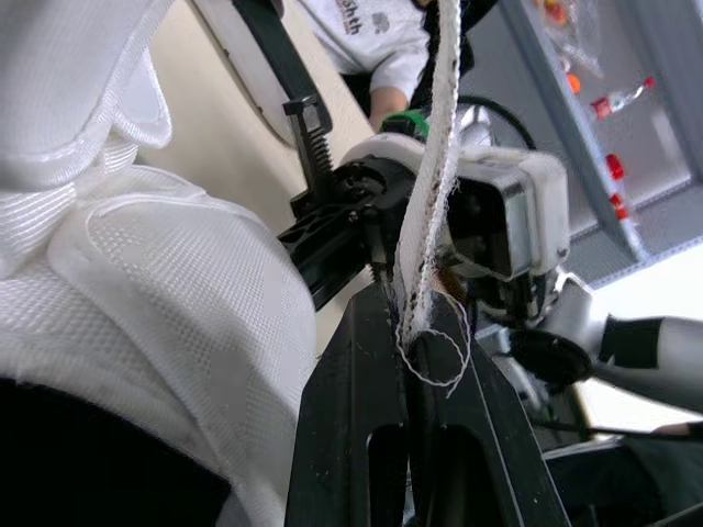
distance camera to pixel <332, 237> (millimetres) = 183
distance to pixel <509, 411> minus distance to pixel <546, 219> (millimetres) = -95
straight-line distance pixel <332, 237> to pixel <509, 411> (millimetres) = 129
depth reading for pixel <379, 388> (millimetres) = 61
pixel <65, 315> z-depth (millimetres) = 80
